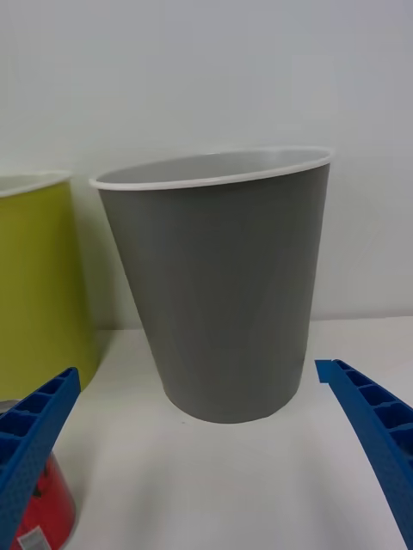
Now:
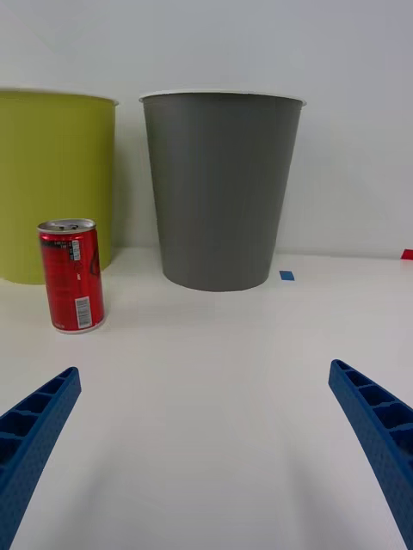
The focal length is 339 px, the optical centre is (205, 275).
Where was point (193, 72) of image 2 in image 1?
[170, 113]
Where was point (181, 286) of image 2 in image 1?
[186, 414]
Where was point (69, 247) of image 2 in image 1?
out of view
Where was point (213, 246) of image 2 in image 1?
[222, 375]
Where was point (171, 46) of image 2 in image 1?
[136, 83]
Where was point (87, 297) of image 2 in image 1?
[37, 528]
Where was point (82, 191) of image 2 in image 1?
[36, 312]
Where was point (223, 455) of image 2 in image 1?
out of view
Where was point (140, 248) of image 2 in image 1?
[136, 329]
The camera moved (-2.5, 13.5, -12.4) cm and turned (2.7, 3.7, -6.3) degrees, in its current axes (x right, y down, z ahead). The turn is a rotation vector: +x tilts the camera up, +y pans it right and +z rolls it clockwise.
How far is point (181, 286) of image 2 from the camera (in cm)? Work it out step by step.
In image 1: (186, 414)
Lens distortion: small
Corrected for the turn = (186, 414) rotated by (-2.7, -3.7, 6.3) degrees = (147, 430)
Shift in y = 430 − 286 = 144 px
Pixels from centre = 430 − 275 = 155 px
Depth = (focal length × move down − pixels from centre × move ahead) / shift = (339 × 13.5 − 155 × (-12.4)) / 144 = (4576.5 − (-1922)) / 144 = 6498.5 / 144 = 45.1 cm
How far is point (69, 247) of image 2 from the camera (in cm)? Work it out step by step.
In image 1: out of view, so can't triangulate
Depth ≈ 29.8 cm
